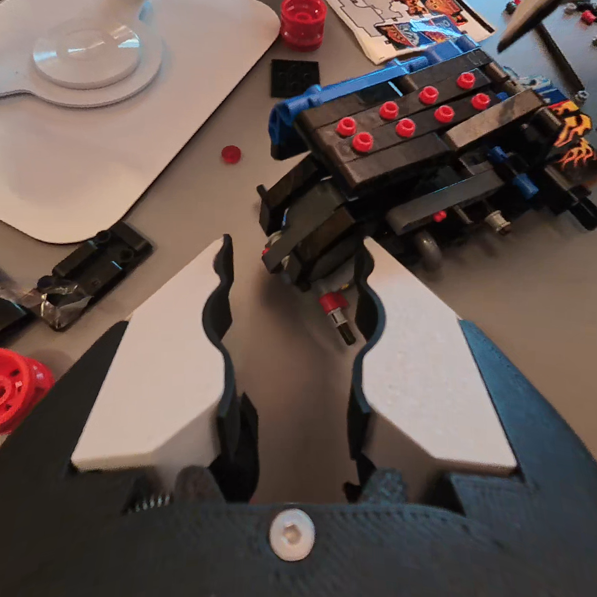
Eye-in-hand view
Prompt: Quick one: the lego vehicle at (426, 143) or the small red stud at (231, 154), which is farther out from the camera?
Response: The small red stud lies farther out.

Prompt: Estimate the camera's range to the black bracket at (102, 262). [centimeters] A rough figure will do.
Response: About 18 cm.

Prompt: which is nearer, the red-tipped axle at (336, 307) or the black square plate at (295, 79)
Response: I'd say the red-tipped axle.

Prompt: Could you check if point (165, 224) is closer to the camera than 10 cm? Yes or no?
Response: No

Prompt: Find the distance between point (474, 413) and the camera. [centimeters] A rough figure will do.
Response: Maybe 7 cm.

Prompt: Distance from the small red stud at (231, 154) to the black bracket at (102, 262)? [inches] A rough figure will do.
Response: ~4 in

